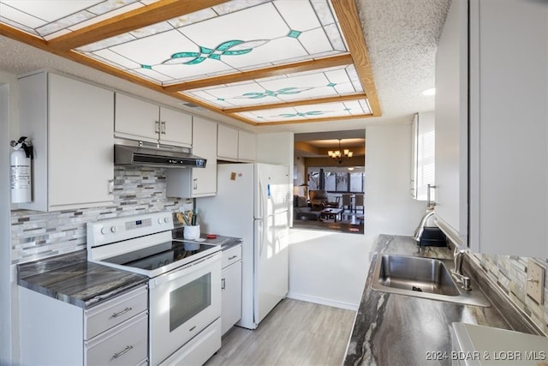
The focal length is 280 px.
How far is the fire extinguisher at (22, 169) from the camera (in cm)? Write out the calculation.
Opposite edges: (22, 136), (22, 203)
Actual size ≈ 38.0 cm
Apparent size = 203 - 136 = 67 px
Distance = focal length · actual size / apparent size = 280 · 38.0 / 67 = 158.8 cm
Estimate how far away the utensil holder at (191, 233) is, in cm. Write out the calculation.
Opposite edges: (183, 232), (200, 232)
Actual size ≈ 16.6 cm
Apparent size = 200 - 183 = 17 px
Distance = focal length · actual size / apparent size = 280 · 16.6 / 17 = 273.4 cm
